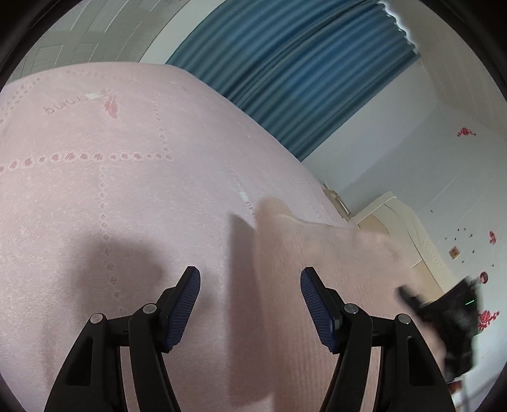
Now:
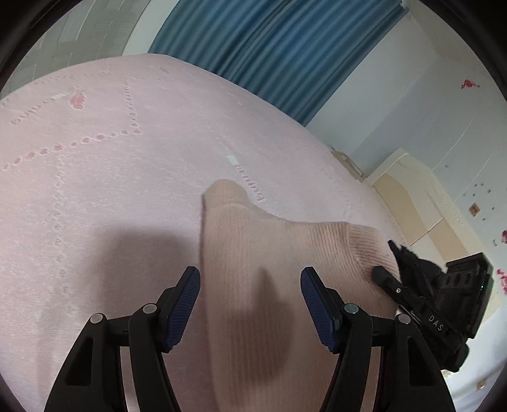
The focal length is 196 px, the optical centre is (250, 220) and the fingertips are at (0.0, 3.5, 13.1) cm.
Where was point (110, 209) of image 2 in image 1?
[152, 229]
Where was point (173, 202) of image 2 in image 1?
[201, 231]
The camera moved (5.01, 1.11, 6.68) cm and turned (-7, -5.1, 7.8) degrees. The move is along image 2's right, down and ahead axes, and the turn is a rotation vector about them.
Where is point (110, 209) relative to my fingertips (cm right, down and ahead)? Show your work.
Match in image 1: (152, 229)
Lens distortion: too large to triangulate
Depth by eye ≈ 17.4 cm
Right of the camera ≈ -15.4 cm
Down from the camera ≈ -1.2 cm
From the fingertips = (right, down, depth) − fingertips = (-15.4, -1.2, 17.4) − (0.0, 3.5, 13.1) = (-15.4, -4.7, 4.3) cm
Would closing now pinch that exact spot? no
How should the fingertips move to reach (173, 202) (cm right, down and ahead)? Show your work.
Match in image 1: (201, 231)
Lens distortion: too large to triangulate
Depth by eye ≈ 23.3 cm
Right of the camera ≈ -9.8 cm
Down from the camera ≈ -2.2 cm
From the fingertips = (right, down, depth) − fingertips = (-9.8, -2.2, 23.3) − (0.0, 3.5, 13.1) = (-9.8, -5.7, 10.2) cm
Would closing now pinch that exact spot? no
